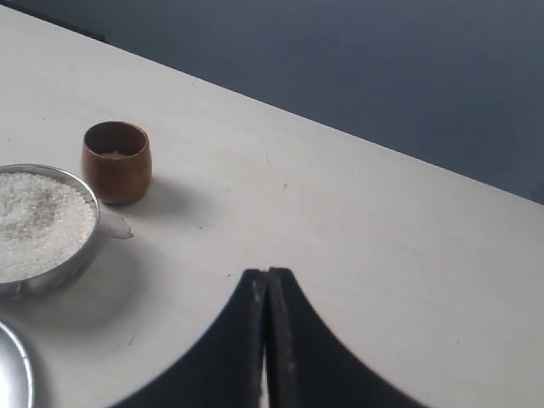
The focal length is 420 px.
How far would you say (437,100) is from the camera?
872 mm

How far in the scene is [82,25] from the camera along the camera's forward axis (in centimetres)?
98.9

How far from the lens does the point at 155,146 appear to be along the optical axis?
57.6cm

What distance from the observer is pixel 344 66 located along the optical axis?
0.87 m

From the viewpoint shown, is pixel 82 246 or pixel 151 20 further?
pixel 151 20

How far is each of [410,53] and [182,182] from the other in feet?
1.78

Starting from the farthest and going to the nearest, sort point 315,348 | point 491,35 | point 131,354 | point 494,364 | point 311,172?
1. point 491,35
2. point 311,172
3. point 494,364
4. point 131,354
5. point 315,348

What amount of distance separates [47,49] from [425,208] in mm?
641

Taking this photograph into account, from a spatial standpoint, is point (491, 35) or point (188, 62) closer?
point (491, 35)

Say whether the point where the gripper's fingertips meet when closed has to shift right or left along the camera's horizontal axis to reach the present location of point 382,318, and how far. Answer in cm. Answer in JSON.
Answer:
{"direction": "right", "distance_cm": 12.2}

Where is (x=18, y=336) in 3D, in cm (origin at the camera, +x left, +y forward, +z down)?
(21.9, 36.7, 13.0)

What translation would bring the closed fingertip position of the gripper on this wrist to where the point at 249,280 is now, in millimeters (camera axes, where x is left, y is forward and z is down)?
(5, -13, -8)

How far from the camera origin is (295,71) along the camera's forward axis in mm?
911

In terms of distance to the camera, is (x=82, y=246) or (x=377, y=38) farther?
(x=377, y=38)

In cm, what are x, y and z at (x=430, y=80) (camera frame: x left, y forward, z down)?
(-32.1, 84.8, -21.4)

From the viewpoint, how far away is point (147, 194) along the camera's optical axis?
0.51 meters

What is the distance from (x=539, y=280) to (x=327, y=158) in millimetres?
325

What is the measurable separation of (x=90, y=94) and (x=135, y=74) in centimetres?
9.1

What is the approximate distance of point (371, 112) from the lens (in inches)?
36.49

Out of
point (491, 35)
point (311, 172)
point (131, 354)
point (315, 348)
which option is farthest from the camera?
point (491, 35)

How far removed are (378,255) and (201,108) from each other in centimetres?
35.0

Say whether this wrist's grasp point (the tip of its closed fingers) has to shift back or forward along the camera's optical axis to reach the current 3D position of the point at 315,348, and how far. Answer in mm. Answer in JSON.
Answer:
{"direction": "back", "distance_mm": 43}

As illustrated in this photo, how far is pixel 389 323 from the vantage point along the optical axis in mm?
458

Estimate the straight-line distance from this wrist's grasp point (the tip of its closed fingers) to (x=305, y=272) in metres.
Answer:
0.37

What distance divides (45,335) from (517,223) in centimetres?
62.4

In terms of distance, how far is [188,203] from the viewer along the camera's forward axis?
516mm

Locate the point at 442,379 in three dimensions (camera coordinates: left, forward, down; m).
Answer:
(-0.172, 0.425, 0.194)
